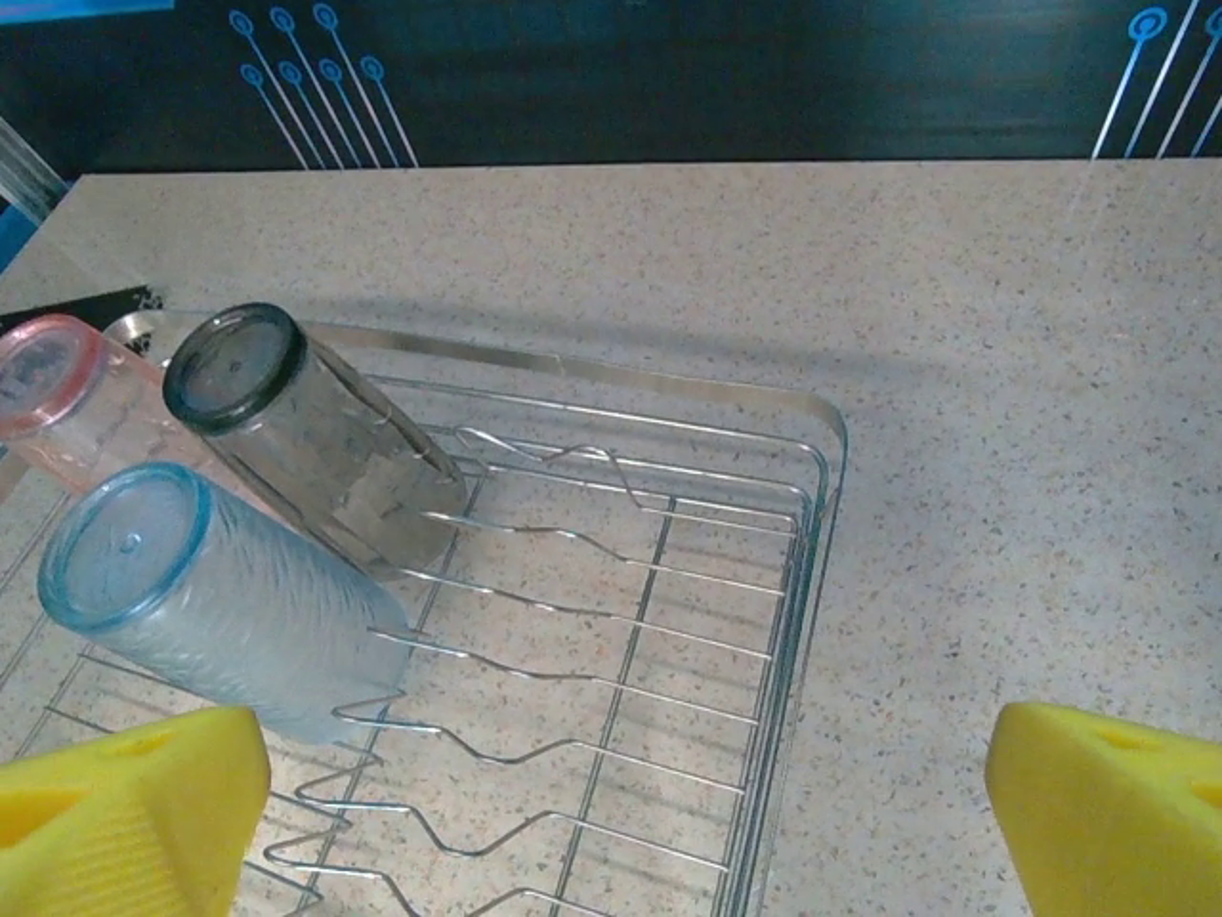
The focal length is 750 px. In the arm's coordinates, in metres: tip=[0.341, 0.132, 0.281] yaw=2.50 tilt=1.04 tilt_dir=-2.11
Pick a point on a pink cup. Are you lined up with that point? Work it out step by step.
Pink cup: at (48, 383)
Going straight down, the gripper lands at: (739, 885)
Error right in the picture ≈ -0.267 m
Error up in the picture ≈ 0.182 m
Picture right, in the arm's axes = (cos(yaw), sin(yaw)) = (cos(2.50), sin(2.50)) = (-0.801, 0.598)
Picture up, in the arm's axes = (-sin(yaw), cos(yaw)) = (-0.598, -0.801)
Move = error right × picture right + error up × picture up = -0.267 × (-0.801, 0.598) + 0.182 × (-0.598, -0.801) = (0.105, -0.305) m
Goal = tip + move = (0.341, 0.132) + (0.105, -0.305) = (0.446, -0.173) m
Length of the move = √(0.105² + (-0.305)²) = 0.323 m
Lined up (within 0.02 m)? 0.323 ≥ 0.02, so no
